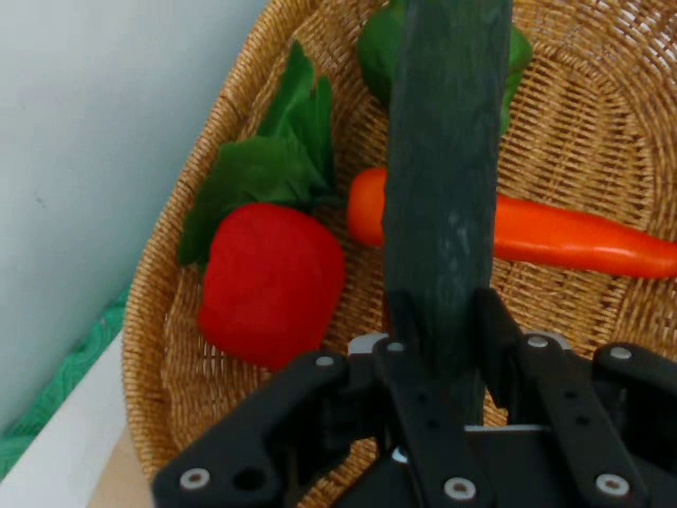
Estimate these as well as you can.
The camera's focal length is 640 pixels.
> How far off is the orange carrot at x=562, y=236 from whoever took this picture? Report lengths in centimetres. No need to be exact. Digits only.
32
> Compute the depth of pixel x=310, y=142 in camera coordinates. Report lengths in centimetres. No need to be exact. Digits only.
34
> How much distance separates the camera from the cucumber at x=443, y=191? Report lengths in centimetres. No need to be exact. Digits only.
18
> If you stretched a string from the orange carrot at x=562, y=236 straight to the cucumber at x=443, y=191, how long would it be? Report lengths in centimetres. No need to be exact. Digits only.
16
> For this image, is the camera closer to pixel x=537, y=224 or not, when compared with pixel x=624, y=391? Write 1 for yes and 0 for no.
0
> Which is closest to the camera between pixel x=462, y=98 and pixel x=335, y=179?
pixel x=462, y=98
> how far apart pixel x=310, y=142 and pixel x=463, y=87
Report lengths in centimetres. No need to be exact. Digits only.
17
